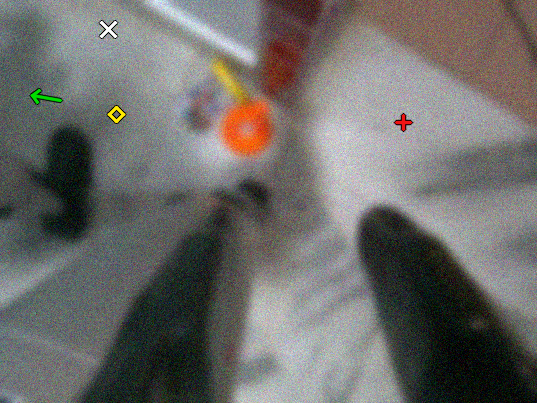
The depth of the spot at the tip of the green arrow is 61.8 centimetres.
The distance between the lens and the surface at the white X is 61.4 centimetres.
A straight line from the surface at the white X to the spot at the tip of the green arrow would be 18.6 centimetres long.
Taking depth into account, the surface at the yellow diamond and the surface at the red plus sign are 53.3 centimetres apart.
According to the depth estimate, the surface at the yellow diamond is 62.5 centimetres from the camera.
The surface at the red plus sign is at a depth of 63.6 centimetres.
